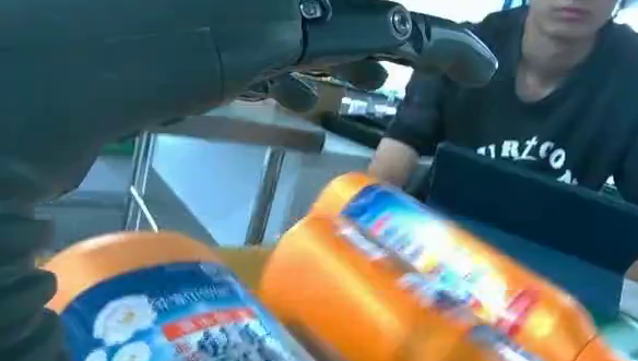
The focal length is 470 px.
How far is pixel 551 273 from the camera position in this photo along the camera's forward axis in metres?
0.473

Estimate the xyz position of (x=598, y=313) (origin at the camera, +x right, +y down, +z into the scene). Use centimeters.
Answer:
(29.4, 14.1, 45.4)

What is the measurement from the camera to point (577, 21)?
0.608 metres

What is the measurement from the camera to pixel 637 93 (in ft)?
2.039

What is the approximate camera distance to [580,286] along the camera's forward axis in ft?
1.523

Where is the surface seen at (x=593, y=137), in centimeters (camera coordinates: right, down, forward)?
(41.9, -6.6, 66.3)

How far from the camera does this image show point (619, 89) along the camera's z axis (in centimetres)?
63.3

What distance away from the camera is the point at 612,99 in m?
0.640

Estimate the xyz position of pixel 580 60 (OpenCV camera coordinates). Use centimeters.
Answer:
(39.8, -18.4, 66.5)

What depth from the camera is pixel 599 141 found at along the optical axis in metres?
0.660

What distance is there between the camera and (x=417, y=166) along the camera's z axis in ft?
2.498

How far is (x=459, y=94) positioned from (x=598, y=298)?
392mm

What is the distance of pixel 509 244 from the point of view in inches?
19.27
